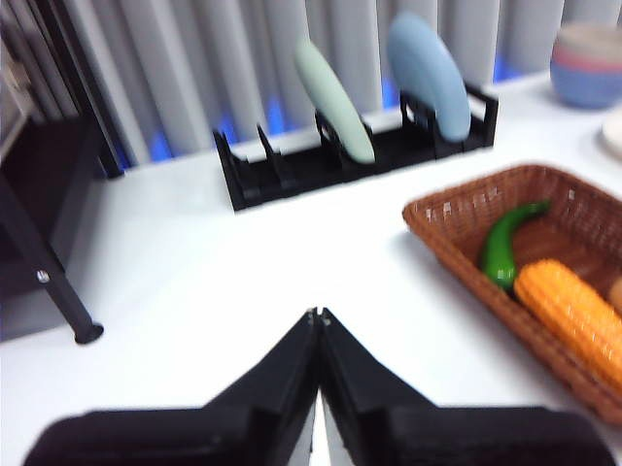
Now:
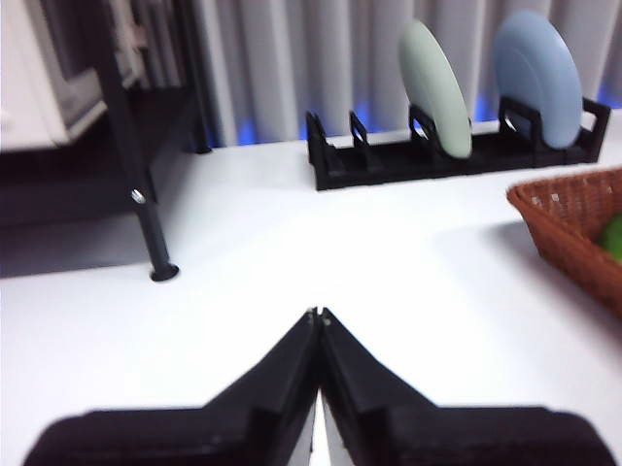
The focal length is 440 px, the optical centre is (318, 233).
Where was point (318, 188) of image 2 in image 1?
[235, 209]
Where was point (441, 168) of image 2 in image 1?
[351, 173]
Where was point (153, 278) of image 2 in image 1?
[76, 341]
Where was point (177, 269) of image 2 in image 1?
[101, 329]
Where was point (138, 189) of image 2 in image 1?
[40, 268]
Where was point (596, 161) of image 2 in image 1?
[492, 145]
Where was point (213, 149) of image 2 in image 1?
[125, 171]
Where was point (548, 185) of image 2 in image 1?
[439, 197]
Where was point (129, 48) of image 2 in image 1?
[11, 88]
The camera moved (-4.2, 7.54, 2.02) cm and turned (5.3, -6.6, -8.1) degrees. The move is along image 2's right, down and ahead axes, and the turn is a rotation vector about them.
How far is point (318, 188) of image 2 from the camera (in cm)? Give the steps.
Same point in image 1: (235, 209)
Lens distortion: small
Corrected for the turn = (235, 209) rotated by (-5.3, 6.6, 8.1) degrees = (288, 242)
Shift in y = 242 − 188 = 54 px
Pixels from centre = 242 − 233 = 9 px
Depth = (focal length × move down − pixels from centre × move ahead) / shift = (440 × 7.54 − 9 × 2.02) / 54 = (3317.6 − 18.18) / 54 = 3299.42 / 54 = 61.1 cm
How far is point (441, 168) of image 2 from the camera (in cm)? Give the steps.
Same point in image 1: (351, 173)
Lens distortion: small
Corrected for the turn = (351, 173) rotated by (-5.3, 6.6, 8.1) degrees = (407, 222)
Shift in y = 222 − 168 = 54 px
Pixels from centre = 222 − 233 = -11 px
Depth = (focal length × move down − pixels from centre × move ahead) / shift = (440 × 7.54 − (-11) × 2.02) / 54 = (3317.6 − (-22.22)) / 54 = 3339.82 / 54 = 61.8 cm
